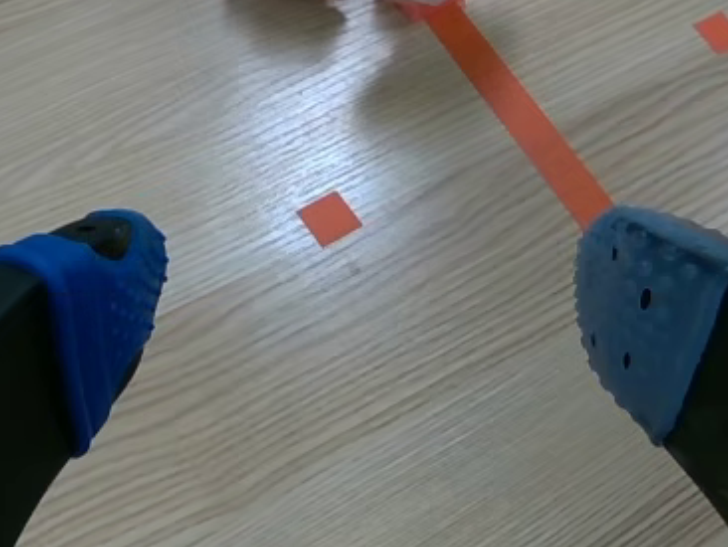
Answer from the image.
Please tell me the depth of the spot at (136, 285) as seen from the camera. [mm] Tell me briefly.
The camera is separated from the spot at (136, 285) by 118mm.
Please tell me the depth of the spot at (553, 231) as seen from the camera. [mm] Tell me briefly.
The camera is separated from the spot at (553, 231) by 334mm.
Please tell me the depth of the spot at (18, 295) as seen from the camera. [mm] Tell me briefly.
The camera is separated from the spot at (18, 295) by 94mm.
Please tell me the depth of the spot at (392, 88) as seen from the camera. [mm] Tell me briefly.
The camera is separated from the spot at (392, 88) by 353mm.
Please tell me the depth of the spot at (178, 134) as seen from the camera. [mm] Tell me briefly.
The camera is separated from the spot at (178, 134) by 334mm.
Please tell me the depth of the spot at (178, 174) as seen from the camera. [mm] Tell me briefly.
The camera is separated from the spot at (178, 174) by 327mm.
